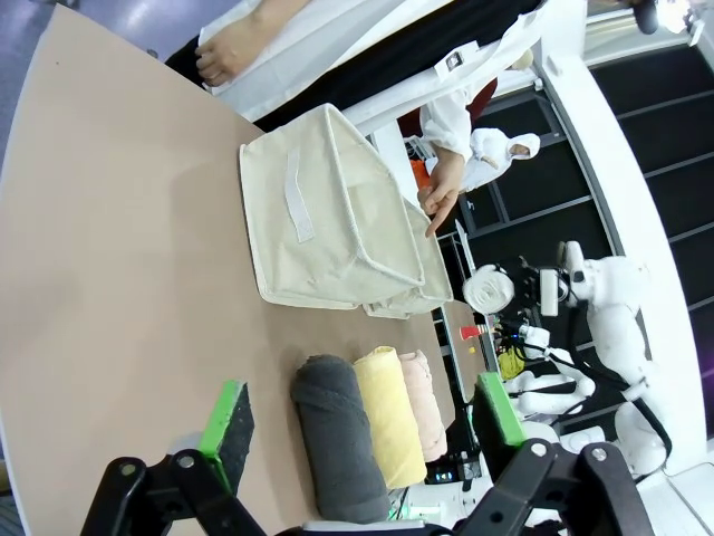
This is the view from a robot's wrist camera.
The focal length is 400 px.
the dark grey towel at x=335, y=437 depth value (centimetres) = 41.3
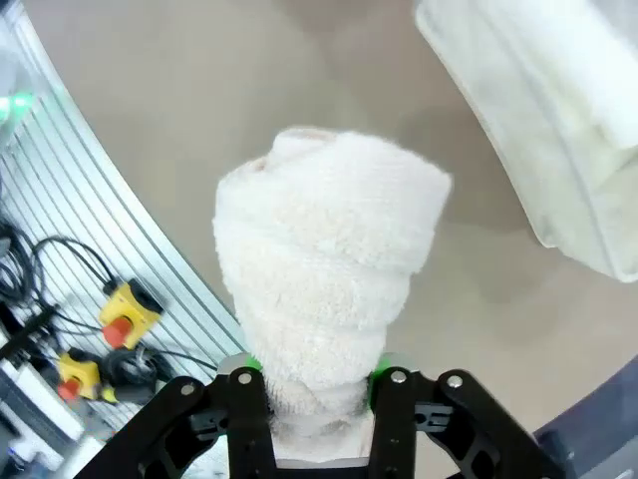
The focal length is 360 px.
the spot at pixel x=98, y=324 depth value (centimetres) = 55.6
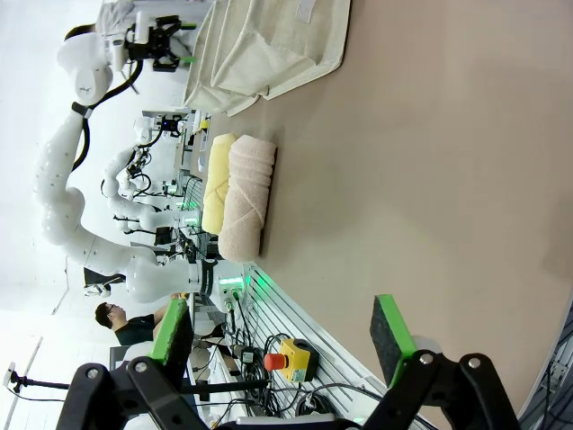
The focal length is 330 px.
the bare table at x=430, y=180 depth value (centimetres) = 25.1
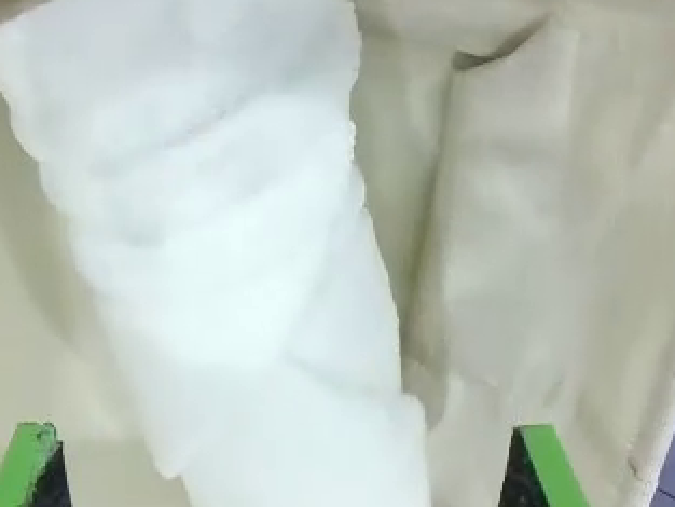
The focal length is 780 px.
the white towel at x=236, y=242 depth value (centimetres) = 16.8
